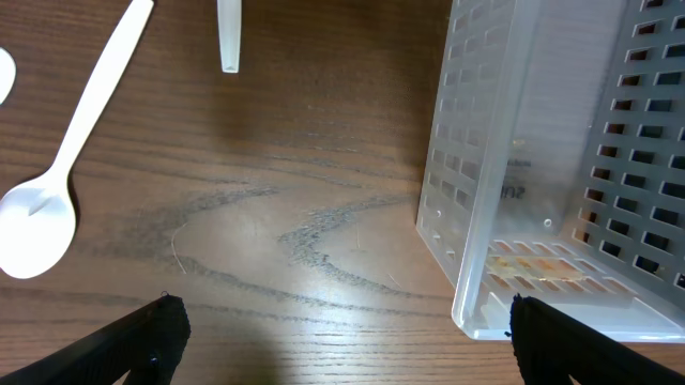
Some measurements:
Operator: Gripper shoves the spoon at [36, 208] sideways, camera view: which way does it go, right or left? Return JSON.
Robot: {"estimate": "left"}
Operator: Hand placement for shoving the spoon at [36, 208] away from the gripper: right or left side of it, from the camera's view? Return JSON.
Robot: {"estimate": "right"}
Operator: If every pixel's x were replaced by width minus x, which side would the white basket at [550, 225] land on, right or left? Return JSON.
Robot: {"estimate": "left"}
